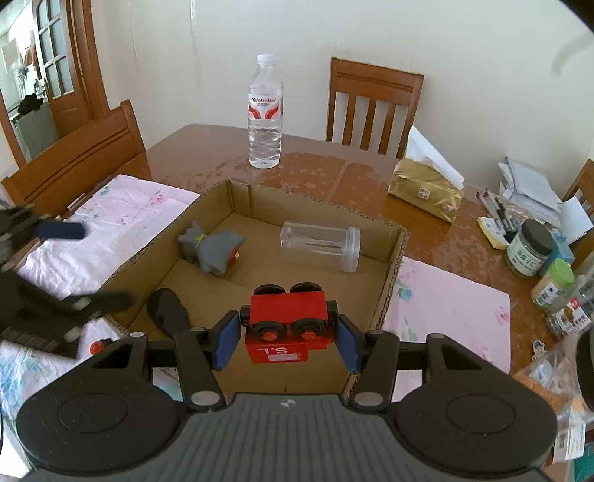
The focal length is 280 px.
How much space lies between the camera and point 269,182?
49.0cm

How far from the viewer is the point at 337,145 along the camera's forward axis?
597 millimetres

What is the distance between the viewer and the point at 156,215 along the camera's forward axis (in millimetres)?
417

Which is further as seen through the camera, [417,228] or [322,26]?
[322,26]

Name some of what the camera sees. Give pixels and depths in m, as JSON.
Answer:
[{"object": "glossy brown wooden table", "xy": [208, 148], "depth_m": 0.586}]

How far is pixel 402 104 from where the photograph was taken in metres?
0.938

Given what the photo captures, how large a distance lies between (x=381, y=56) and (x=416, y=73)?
0.165m

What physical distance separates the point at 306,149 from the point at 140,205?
1.194 feet

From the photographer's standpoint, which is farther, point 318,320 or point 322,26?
point 322,26

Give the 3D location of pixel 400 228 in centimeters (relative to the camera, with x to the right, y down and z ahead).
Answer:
(13.0, -3.0, 30.3)

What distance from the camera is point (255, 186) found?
0.359 metres

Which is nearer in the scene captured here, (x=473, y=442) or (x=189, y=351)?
(x=473, y=442)

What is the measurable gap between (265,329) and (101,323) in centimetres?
28.7

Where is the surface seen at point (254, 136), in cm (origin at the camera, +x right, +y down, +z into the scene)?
(-6.5, -21.8, 47.3)

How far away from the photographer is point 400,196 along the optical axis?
1.491 feet

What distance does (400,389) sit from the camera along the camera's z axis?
0.243 m

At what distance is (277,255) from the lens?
354 mm

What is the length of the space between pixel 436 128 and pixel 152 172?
1116 mm
